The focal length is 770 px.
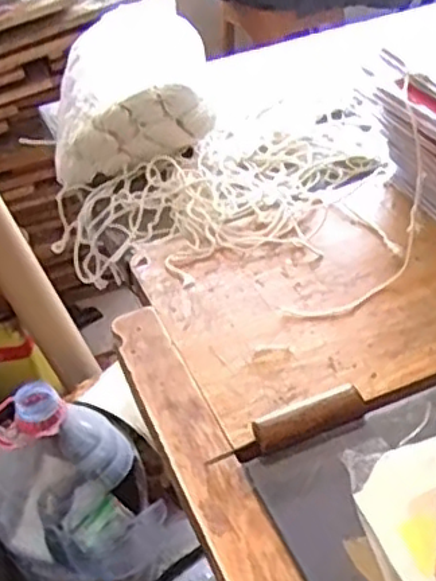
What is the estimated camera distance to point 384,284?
1.801 ft

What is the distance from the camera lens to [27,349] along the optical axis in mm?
1536

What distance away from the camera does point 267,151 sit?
720 millimetres

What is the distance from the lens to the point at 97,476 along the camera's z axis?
1.119 metres

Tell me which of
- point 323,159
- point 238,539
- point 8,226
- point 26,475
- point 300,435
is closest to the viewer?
point 238,539

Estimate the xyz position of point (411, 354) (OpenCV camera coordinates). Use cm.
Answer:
(12.4, 4.1, 49.2)

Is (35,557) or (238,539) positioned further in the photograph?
(35,557)

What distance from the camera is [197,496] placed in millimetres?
420

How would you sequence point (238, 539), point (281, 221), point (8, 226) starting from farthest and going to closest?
1. point (8, 226)
2. point (281, 221)
3. point (238, 539)

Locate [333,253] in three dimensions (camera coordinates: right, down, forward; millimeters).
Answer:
(88, -28, 585)

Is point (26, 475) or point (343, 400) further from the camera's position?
point (26, 475)

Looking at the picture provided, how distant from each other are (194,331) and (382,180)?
24.3 centimetres

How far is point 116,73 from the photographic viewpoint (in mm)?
803

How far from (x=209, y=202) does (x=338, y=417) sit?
251 millimetres

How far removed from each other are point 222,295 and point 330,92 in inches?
14.25

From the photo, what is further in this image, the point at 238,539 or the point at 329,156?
the point at 329,156

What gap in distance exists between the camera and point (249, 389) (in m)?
0.481

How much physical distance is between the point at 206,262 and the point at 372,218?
14.2 cm

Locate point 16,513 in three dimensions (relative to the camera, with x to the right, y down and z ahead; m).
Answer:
(-0.309, 0.342, 1.181)

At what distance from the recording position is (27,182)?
1657mm

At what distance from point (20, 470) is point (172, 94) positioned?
70.4cm

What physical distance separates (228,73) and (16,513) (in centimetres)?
73.6

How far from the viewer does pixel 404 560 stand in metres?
0.374
